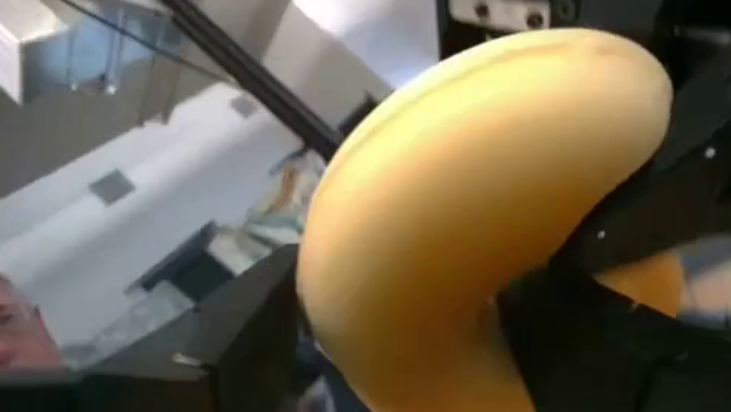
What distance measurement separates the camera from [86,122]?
3.478m

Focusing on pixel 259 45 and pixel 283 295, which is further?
pixel 259 45

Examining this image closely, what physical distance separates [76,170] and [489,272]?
4.162 m

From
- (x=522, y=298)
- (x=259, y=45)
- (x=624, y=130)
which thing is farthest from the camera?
(x=259, y=45)

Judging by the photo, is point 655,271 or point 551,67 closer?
point 551,67

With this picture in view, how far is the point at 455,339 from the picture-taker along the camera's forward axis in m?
0.090

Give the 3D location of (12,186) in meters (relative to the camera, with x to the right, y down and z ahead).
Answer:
(-2.439, -0.134, 3.310)

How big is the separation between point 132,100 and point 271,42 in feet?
4.468

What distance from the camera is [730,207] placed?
0.090 m

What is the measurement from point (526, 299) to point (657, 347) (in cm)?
2.9

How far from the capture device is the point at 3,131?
116.37 inches

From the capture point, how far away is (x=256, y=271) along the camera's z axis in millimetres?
88

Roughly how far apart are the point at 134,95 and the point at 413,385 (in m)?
4.114

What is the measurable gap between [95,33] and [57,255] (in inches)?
68.23

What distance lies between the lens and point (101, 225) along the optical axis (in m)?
3.523

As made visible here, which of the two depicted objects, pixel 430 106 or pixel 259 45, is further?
pixel 259 45

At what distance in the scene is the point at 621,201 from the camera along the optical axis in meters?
0.074

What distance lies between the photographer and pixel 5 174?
125.28 inches

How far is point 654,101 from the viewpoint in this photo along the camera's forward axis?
7.5 cm

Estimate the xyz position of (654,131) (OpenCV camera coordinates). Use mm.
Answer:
(45, -12, 74)

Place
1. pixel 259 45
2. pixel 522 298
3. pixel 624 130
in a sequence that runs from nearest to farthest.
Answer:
pixel 624 130 < pixel 522 298 < pixel 259 45

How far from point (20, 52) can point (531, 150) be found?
2646mm

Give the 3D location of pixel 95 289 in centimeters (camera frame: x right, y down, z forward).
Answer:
(-186.2, 57.3, 334.4)
